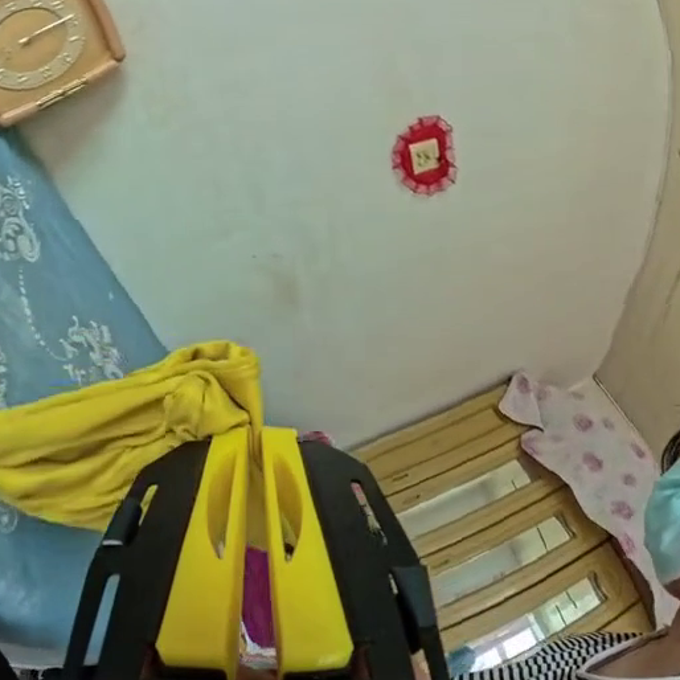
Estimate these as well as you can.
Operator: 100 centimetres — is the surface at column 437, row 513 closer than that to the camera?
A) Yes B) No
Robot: B) No
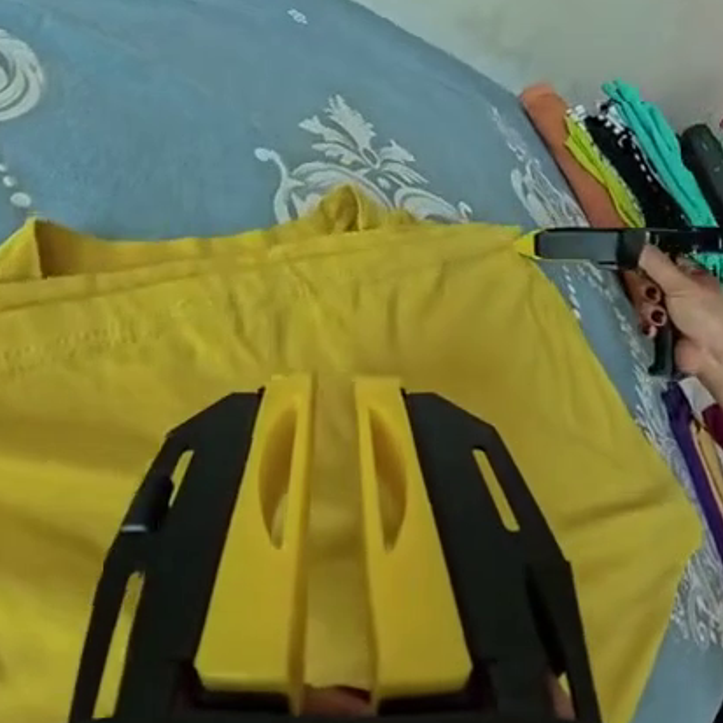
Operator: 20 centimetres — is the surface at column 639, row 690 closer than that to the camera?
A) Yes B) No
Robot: B) No
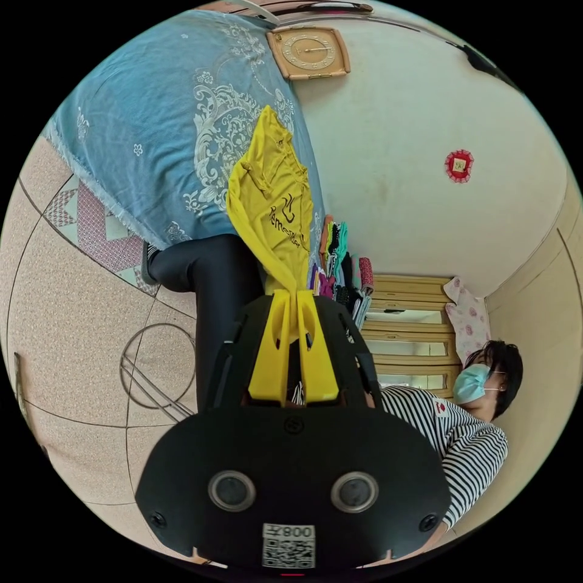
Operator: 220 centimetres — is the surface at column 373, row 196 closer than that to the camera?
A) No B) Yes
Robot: B) Yes
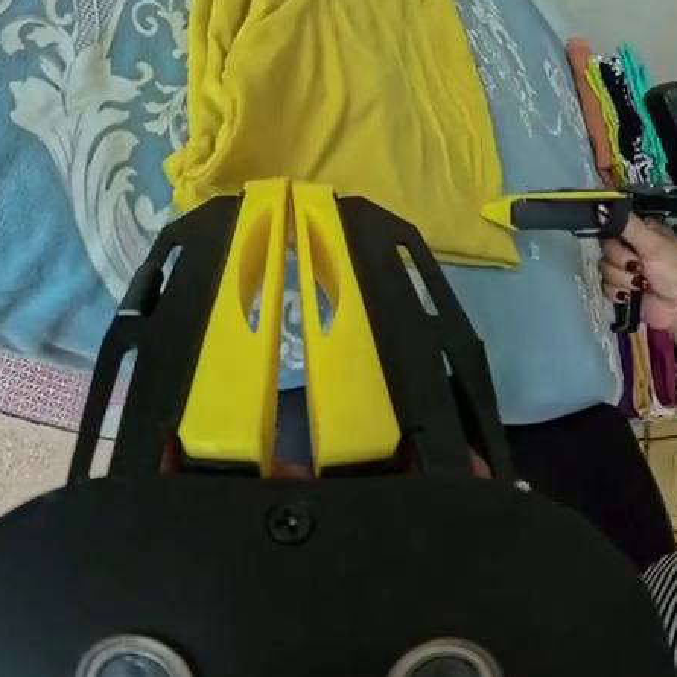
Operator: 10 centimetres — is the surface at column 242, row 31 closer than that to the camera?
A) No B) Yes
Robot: A) No
